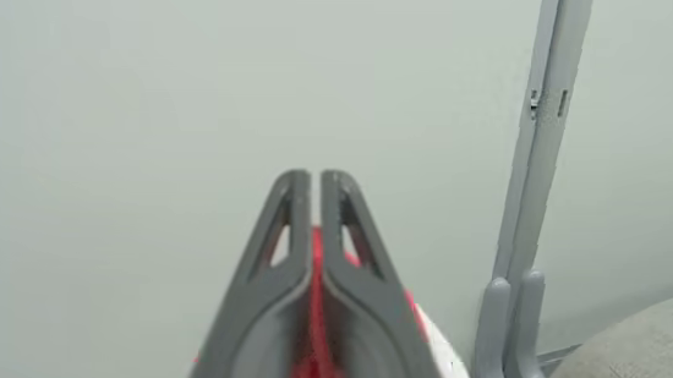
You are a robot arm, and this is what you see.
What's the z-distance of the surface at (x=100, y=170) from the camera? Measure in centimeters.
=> Around 51.4cm.
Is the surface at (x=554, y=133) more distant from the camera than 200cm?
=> nope
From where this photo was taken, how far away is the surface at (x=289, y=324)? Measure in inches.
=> 3.1in, roughly.
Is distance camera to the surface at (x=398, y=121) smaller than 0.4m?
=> nope
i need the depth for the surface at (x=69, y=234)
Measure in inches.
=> The camera is 20.5in from the surface at (x=69, y=234).
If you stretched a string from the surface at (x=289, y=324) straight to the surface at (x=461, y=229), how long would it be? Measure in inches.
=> I get 27.9in.
